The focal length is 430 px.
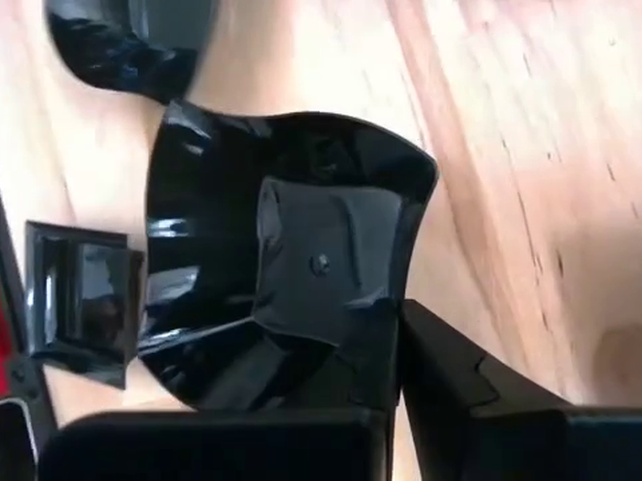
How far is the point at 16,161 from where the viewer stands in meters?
0.229

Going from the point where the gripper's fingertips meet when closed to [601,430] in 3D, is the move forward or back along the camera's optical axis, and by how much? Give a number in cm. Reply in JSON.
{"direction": "back", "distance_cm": 7.5}

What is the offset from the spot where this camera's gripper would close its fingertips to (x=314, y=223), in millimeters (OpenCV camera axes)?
(-22, -23, 11)

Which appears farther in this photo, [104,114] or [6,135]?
[6,135]

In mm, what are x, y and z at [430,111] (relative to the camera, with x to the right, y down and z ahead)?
(34, -40, 131)

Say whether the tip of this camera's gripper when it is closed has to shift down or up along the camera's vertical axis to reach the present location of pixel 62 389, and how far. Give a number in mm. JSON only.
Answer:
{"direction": "down", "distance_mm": 54}

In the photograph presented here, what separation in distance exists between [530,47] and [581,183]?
4.1cm

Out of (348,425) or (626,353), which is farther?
(626,353)

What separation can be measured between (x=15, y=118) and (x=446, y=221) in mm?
220

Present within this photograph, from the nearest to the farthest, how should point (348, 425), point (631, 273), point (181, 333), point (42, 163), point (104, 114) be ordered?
point (348, 425)
point (631, 273)
point (181, 333)
point (104, 114)
point (42, 163)

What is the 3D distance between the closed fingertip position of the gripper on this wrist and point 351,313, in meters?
0.013

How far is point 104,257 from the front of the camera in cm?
18.6

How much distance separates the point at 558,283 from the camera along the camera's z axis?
0.117 m

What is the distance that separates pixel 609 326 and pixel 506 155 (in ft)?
0.182

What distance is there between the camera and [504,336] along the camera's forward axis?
0.408 ft

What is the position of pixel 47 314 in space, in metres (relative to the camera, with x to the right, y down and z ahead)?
(-0.122, 0.033, 0.204)

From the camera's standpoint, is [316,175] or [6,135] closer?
[316,175]

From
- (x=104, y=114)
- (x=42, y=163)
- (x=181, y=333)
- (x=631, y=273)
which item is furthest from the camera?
(x=42, y=163)

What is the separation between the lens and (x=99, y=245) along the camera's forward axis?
18.5 cm

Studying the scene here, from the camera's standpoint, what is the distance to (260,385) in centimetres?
12.0

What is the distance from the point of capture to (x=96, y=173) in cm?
20.2

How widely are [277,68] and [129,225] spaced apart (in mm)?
95

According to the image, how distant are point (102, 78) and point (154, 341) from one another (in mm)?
101

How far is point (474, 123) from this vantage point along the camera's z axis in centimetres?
12.5

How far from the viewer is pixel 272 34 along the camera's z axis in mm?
156

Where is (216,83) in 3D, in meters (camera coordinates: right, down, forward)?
(-0.040, -0.060, 0.169)

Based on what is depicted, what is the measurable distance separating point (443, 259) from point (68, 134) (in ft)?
0.595
